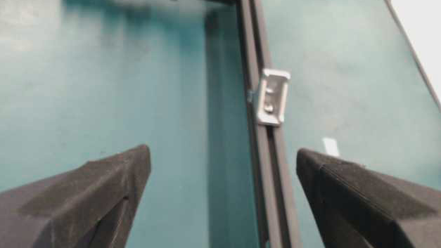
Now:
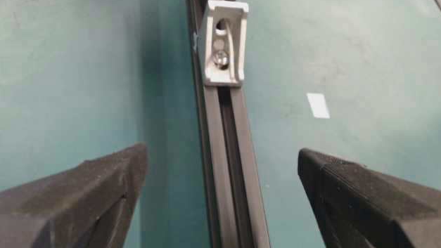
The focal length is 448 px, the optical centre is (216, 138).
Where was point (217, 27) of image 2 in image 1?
[266, 87]
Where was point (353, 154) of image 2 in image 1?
hidden
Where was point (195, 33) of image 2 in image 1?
[250, 90]
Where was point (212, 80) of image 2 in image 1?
[262, 120]
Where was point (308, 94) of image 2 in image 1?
[324, 139]
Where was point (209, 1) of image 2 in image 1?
[265, 70]
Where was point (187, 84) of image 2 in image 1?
[240, 125]
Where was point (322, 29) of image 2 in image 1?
[336, 93]
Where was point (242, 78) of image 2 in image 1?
[282, 120]
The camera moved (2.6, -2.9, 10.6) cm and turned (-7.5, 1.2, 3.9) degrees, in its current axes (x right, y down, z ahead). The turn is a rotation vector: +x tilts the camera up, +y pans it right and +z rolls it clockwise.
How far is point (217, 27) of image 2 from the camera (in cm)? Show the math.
In image 1: (266, 87)
Lens distortion: small
With the camera's turn undone = (266, 87) rotated by (7.5, -1.2, -3.9) degrees = (252, 23)
Disparity in x = 252 − 217 = 35 px
Pixels from centre = 252 − 216 = 36 px
Depth = (focal length × move right − pixels from centre × move ahead) ÷ disparity = (448 × 2.6 − 36 × 10.6) ÷ 35 = (1164.8 − 381.6) ÷ 35 = 783.2 ÷ 35 = 22.4 cm
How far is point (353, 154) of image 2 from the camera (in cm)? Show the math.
In image 1: hidden, so can't triangulate
Estimated depth ≈ 25.2 cm
